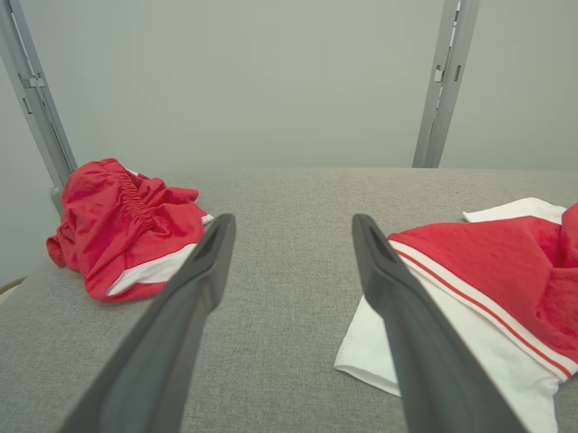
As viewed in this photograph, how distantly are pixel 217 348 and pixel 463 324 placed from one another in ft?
0.62

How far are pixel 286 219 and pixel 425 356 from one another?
294 mm

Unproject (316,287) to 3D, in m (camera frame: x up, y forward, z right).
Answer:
(-0.063, 0.264, 0.024)

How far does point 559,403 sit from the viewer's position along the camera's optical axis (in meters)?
0.19

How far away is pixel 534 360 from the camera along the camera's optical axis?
0.20 m

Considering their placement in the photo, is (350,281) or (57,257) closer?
(350,281)

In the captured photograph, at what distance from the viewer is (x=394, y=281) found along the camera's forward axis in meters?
0.08

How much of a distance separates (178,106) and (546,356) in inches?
31.31

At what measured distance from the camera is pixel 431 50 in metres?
0.66

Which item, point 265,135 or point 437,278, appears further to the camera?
point 265,135

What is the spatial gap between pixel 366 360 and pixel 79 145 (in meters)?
0.92

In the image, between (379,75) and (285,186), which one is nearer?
(285,186)

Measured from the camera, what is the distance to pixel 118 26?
0.64 metres

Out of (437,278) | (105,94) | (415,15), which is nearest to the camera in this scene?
(437,278)

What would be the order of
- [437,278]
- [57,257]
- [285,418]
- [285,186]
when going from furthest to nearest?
[285,186] → [57,257] → [437,278] → [285,418]

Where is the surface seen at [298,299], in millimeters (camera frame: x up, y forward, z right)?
(-71, 254, 8)

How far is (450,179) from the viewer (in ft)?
1.48

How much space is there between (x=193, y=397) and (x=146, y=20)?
75.9 cm

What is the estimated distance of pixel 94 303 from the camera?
25.8cm

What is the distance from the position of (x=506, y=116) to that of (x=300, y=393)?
0.84 metres

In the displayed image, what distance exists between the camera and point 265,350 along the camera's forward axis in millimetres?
218

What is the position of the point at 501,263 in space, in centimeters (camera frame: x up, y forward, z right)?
(-3.9, 24.1, 17.3)

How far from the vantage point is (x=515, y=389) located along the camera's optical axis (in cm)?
19.3
